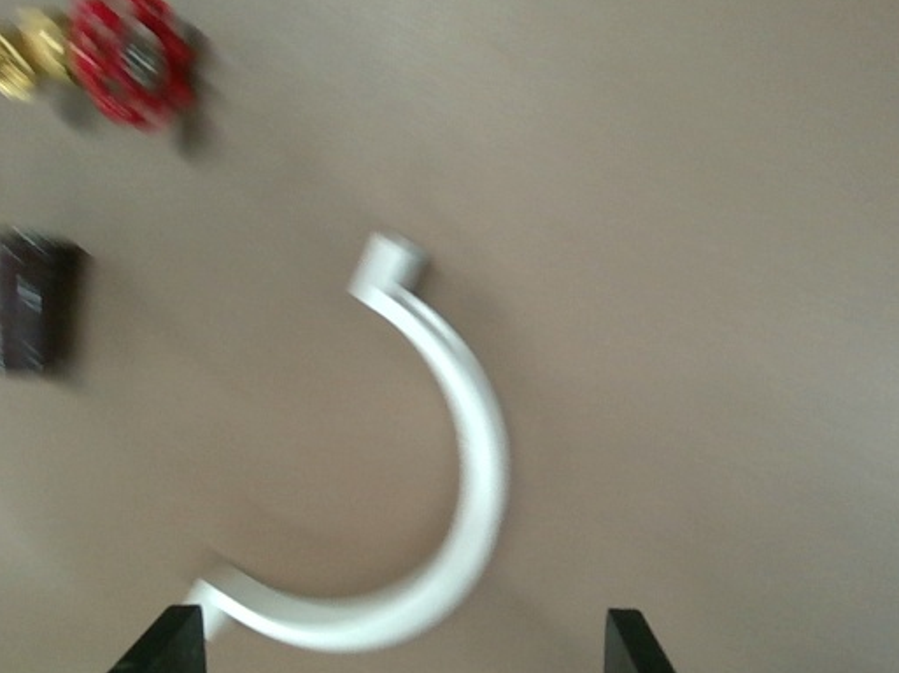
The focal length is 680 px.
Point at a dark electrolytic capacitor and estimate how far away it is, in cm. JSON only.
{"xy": [34, 267], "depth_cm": 29.0}
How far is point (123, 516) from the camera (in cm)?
33.2
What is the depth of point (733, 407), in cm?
25.7
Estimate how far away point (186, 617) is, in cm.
14.2
